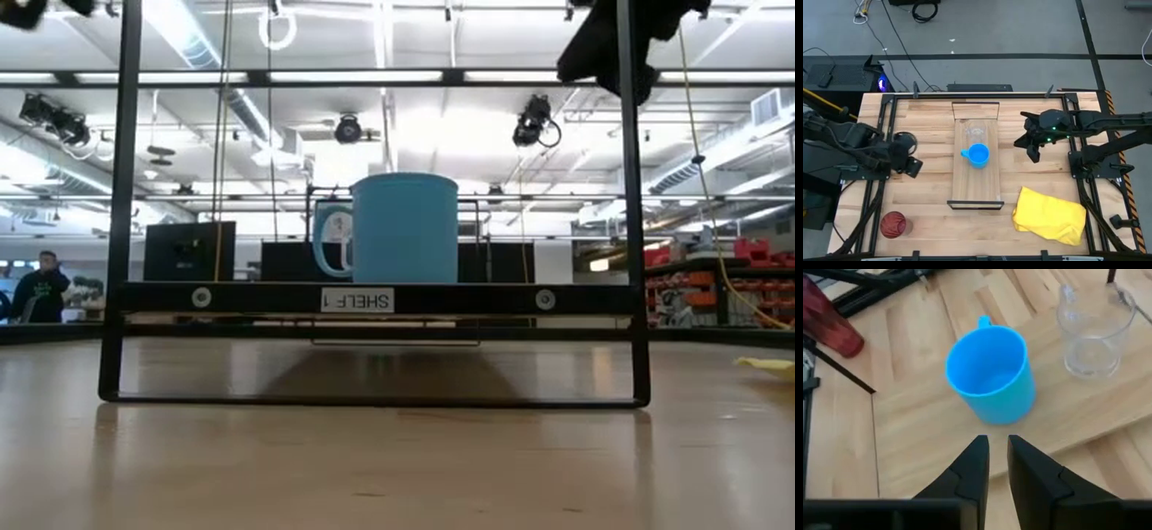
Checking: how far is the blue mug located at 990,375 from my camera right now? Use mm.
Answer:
The camera's distance to the blue mug located at 990,375 comes out to 343 millimetres.
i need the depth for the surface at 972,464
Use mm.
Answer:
From the lens, the surface at 972,464 is about 77 millimetres away.
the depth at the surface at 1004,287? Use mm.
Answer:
The camera sees the surface at 1004,287 at a depth of 505 millimetres.
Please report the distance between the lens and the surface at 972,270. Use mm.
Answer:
The camera depth at the surface at 972,270 is 561 millimetres.
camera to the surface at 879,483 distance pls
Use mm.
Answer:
The estimated depth of the surface at 879,483 from the camera is 343 millimetres.
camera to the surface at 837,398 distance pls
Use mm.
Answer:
The surface at 837,398 appears at a camera distance of 517 millimetres.
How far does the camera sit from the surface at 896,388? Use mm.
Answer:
From the lens, the surface at 896,388 is about 413 millimetres away.
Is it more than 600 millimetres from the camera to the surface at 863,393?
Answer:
no
